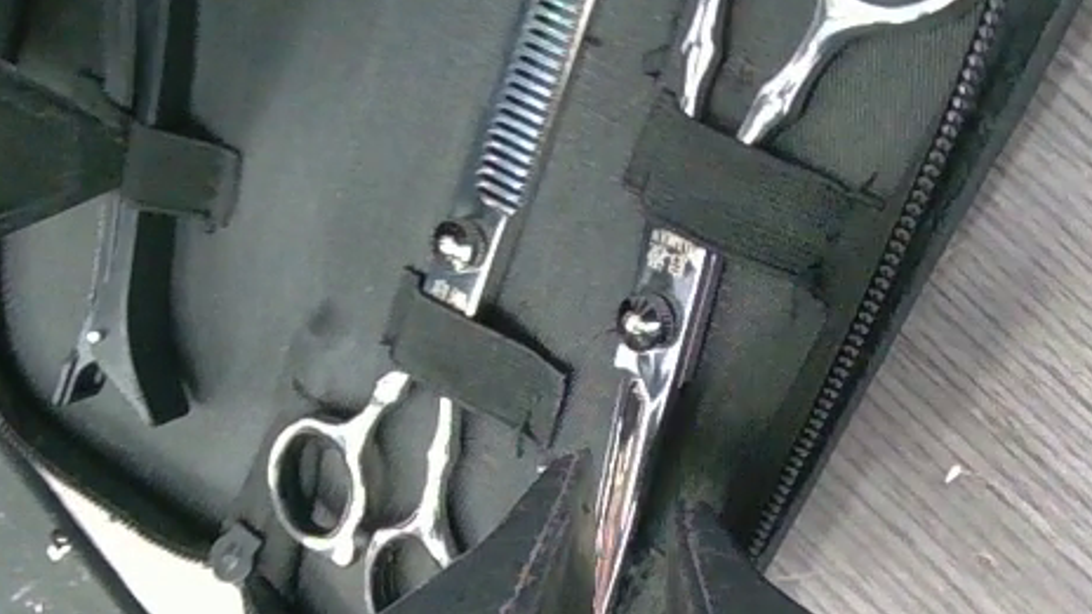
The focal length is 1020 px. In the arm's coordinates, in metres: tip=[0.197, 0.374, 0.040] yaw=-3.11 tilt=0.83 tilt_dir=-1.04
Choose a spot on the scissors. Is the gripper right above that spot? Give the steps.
Scissors: at (667, 309)
Spot straight below the gripper: (657, 493)
Offset right in the picture: about 0.001 m
Offset up in the picture: about 0.029 m
Picture right, in the arm's axes = (cos(yaw), sin(yaw)) = (cos(-3.11), sin(-3.11)) = (-1.000, -0.032)
Picture up, in the arm's axes = (-sin(yaw), cos(yaw)) = (0.032, -1.000)
Move = offset right * picture right + offset up * picture up = 0.001 * (-1.000, -0.032) + 0.029 * (0.032, -1.000) = (0.000, -0.029) m
Goal = tip + move = (0.197, 0.374) + (0.000, -0.029) = (0.197, 0.345) m
Distance to move = sqrt(0.000^2 + (-0.029)^2) = 0.029 m
Lined up (within 0.02 m)? 0.029 >= 0.02, so no
